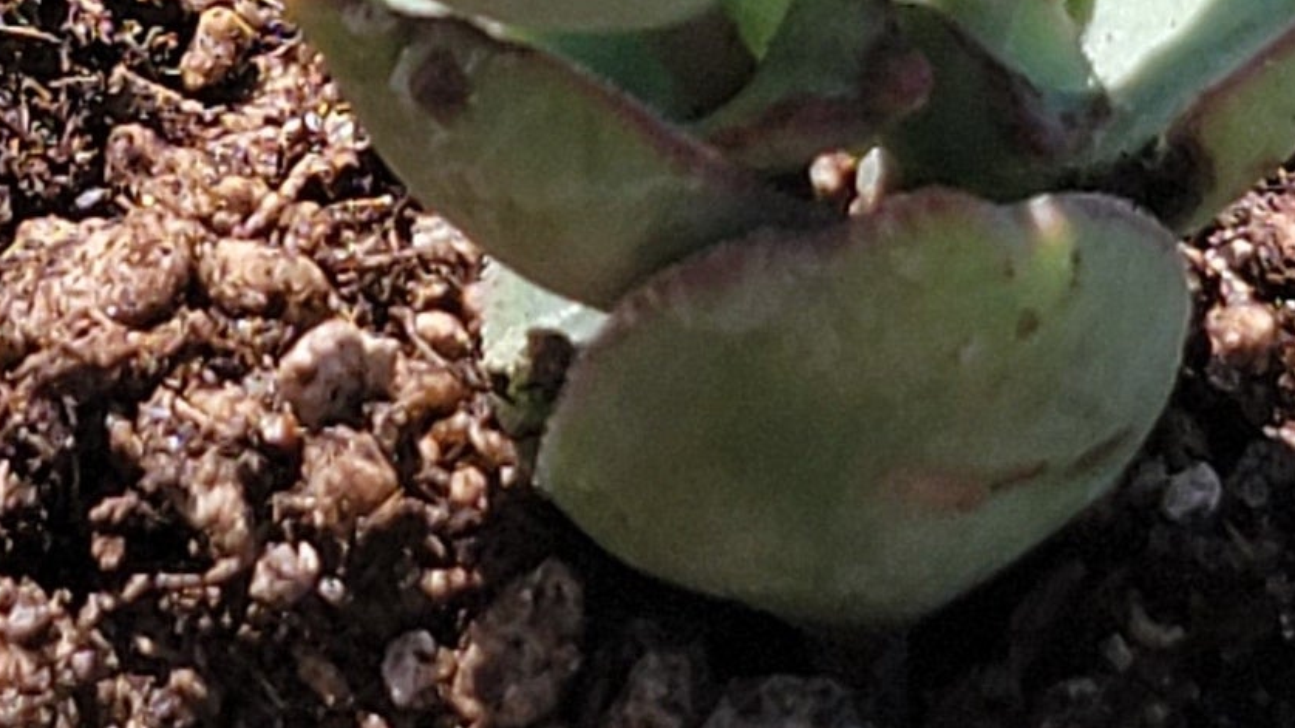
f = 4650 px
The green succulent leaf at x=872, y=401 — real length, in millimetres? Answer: About 19 millimetres.
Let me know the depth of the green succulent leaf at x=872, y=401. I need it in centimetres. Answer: About 13.4 centimetres.
